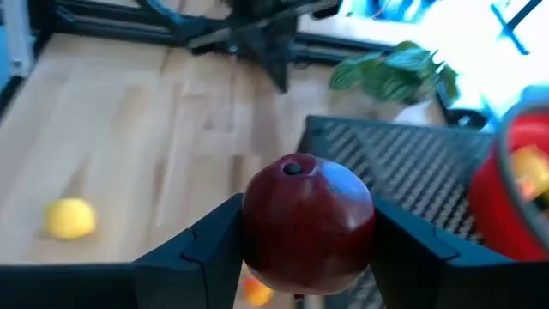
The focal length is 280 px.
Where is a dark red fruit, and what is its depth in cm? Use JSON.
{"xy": [307, 207], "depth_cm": 7.9}
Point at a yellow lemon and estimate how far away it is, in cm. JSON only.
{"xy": [71, 223], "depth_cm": 30.0}
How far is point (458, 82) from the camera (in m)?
0.420
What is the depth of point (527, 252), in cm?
20.8
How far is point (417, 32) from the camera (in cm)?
67.0
